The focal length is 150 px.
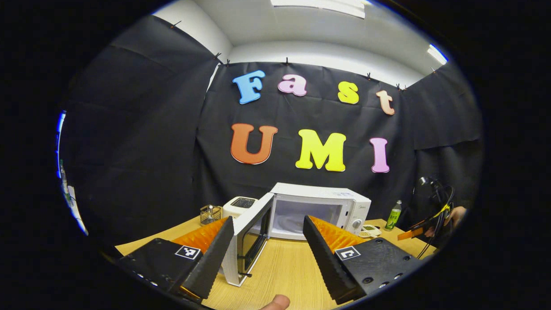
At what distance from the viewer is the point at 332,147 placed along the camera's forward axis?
0.91 metres

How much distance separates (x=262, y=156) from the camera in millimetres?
900

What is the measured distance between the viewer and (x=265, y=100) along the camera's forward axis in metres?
0.96

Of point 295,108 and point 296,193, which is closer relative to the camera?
point 296,193

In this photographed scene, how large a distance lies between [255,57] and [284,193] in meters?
1.34

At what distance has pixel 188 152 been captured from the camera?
813mm

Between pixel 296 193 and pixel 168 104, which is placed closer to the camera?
pixel 296 193

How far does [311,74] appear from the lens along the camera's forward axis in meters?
0.97

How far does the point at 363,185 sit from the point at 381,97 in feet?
2.93

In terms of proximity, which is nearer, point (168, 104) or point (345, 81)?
point (168, 104)

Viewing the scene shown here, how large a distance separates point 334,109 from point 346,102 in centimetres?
14.6

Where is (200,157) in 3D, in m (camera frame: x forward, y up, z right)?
(0.882, -0.021, -0.517)

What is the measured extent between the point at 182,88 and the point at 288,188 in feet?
3.07

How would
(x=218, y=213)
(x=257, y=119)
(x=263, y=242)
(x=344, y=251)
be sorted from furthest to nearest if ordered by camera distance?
1. (x=257, y=119)
2. (x=218, y=213)
3. (x=263, y=242)
4. (x=344, y=251)

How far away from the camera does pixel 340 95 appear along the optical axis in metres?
0.95

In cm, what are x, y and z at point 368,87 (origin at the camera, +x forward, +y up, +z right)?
(94.8, 69.1, 84.4)

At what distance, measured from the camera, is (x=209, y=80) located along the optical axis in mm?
885

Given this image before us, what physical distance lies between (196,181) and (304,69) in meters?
1.31

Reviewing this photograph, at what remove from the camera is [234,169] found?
2.890 ft

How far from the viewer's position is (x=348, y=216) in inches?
17.29

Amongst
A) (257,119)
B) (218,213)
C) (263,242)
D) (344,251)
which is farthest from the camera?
(257,119)

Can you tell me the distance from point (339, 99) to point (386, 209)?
1039mm

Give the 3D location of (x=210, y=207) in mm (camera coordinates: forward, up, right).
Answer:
(502, -242, -265)
